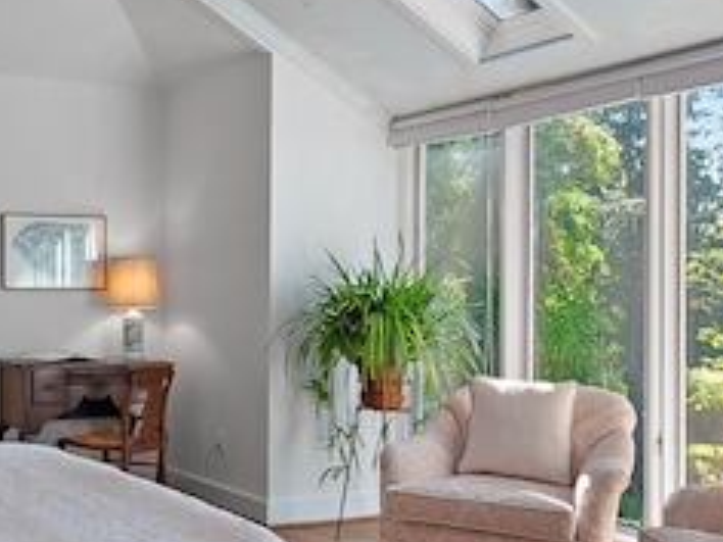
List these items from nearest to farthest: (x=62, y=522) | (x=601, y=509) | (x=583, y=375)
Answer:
1. (x=62, y=522)
2. (x=601, y=509)
3. (x=583, y=375)

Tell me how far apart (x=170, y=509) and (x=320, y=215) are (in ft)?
10.4

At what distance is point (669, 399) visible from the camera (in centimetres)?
440

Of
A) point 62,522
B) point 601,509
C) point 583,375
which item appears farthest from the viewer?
point 583,375

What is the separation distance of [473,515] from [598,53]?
200 centimetres

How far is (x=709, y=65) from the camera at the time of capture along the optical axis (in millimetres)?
4140

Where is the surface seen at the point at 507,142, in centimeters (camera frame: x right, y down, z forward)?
(67, -62, 507)

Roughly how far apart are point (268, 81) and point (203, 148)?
721 millimetres

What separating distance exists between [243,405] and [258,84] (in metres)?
1.72

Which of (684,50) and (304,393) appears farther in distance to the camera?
(304,393)

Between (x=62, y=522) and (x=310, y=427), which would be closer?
(x=62, y=522)

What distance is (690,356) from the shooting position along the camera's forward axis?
4360mm

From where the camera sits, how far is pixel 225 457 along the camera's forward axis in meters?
5.34

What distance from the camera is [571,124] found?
15.8ft

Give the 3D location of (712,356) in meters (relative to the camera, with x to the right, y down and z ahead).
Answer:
(1.35, 0.35, 4.29)

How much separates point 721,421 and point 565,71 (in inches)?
63.4

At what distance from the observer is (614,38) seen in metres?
4.26

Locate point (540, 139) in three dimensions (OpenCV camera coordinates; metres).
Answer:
(0.80, -0.62, 4.98)

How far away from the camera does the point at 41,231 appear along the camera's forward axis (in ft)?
17.9

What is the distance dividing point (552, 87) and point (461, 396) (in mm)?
1470

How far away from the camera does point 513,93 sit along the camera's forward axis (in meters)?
4.91

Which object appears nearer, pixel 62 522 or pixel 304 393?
pixel 62 522

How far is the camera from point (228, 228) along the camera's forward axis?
17.5ft
